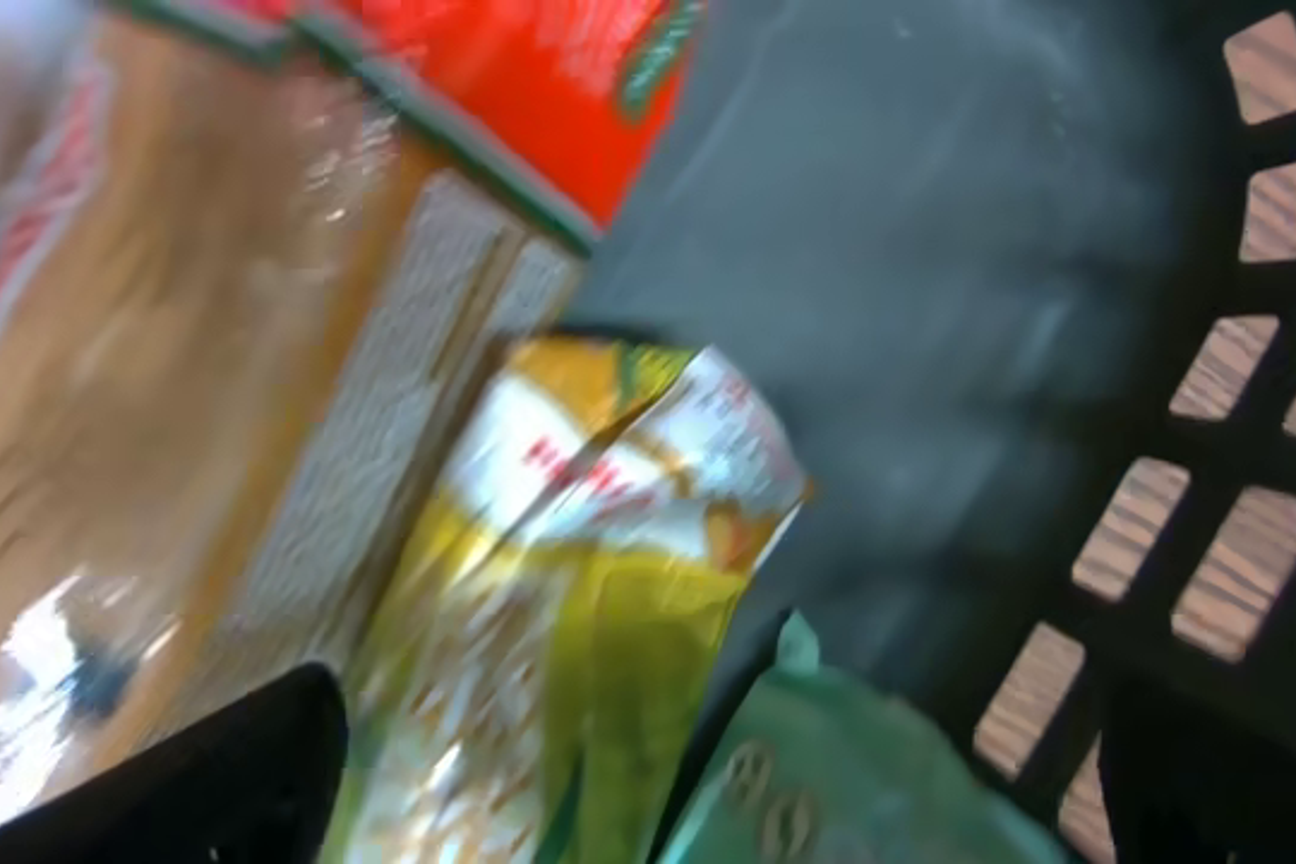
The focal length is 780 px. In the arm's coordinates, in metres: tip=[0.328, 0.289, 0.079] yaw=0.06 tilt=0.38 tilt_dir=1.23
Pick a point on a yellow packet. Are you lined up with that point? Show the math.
Yellow packet: pixel (586, 577)
Going straight down, the gripper lands at: (675, 625)
Offset right in the image ≈ -0.013 m
Offset up in the image ≈ 0.009 m
Image right, in the arm's axes = (cos(yaw), sin(yaw)) = (cos(0.06), sin(0.06)) = (0.998, 0.060)
Image up, in the arm's axes = (-sin(yaw), cos(yaw)) = (-0.060, 0.998)
Move = offset right · image right + offset up · image up = -0.013 · (0.998, 0.060) + 0.009 · (-0.060, 0.998) = (-0.014, 0.008) m
Target = tip + move = (0.328, 0.289) + (-0.014, 0.008) = (0.314, 0.297) m
Length of the move = √((-0.014)² + 0.008²) = 0.016 m
Lined up (within 0.02 m)? 0.016 < 0.02, so yes
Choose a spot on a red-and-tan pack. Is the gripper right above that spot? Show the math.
Red-and-tan pack: pixel (253, 361)
Going straight down, the gripper lands at: (675, 625)
Offset right in the image ≈ -0.058 m
Offset up in the image ≈ 0.042 m
Image right, in the arm's axes = (cos(yaw), sin(yaw)) = (cos(0.06), sin(0.06)) = (0.998, 0.060)
Image up, in the arm's axes = (-sin(yaw), cos(yaw)) = (-0.060, 0.998)
Move = offset right · image right + offset up · image up = -0.058 · (0.998, 0.060) + 0.042 · (-0.060, 0.998) = (-0.060, 0.038) m
Target = tip + move = (0.328, 0.289) + (-0.060, 0.038) = (0.268, 0.327) m
Length of the move = √((-0.060)² + 0.038²) = 0.071 m
Lined up (within 0.02 m)? 0.071 ≥ 0.02, so no
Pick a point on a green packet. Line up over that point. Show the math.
Green packet: pixel (903, 769)
Going straight down, the gripper lands at: (675, 625)
Offset right in the image ≈ 0.039 m
Offset up in the image ≈ -0.027 m
Image right, in the arm's axes = (cos(yaw), sin(yaw)) = (cos(0.06), sin(0.06)) = (0.998, 0.060)
Image up, in the arm's axes = (-sin(yaw), cos(yaw)) = (-0.060, 0.998)
Move = offset right · image right + offset up · image up = 0.039 · (0.998, 0.060) + (-0.027) · (-0.060, 0.998) = (0.041, -0.025) m
Target = tip + move = (0.328, 0.289) + (0.041, -0.025) = (0.369, 0.264) m
Length of the move = √(0.041² + (-0.025)²) = 0.048 m
Already lined up (within 0.02 m)? 0.048 ≥ 0.02, so no
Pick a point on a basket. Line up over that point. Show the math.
Basket: pixel (1285, 457)
Going straight down, the gripper lands at: (675, 625)
Offset right in the image ≈ 0.095 m
Offset up in the image ≈ 0.028 m
Image right, in the arm's axes = (cos(yaw), sin(yaw)) = (cos(0.06), sin(0.06)) = (0.998, 0.060)
Image up, in the arm's axes = (-sin(yaw), cos(yaw)) = (-0.060, 0.998)
Move = offset right · image right + offset up · image up = 0.095 · (0.998, 0.060) + 0.028 · (-0.060, 0.998) = (0.093, 0.034) m
Target = tip + move = (0.328, 0.289) + (0.093, 0.034) = (0.421, 0.323) m
Length of the move = √(0.093² + 0.034²) = 0.099 m
Already lined up (within 0.02 m)? 0.099 ≥ 0.02, so no
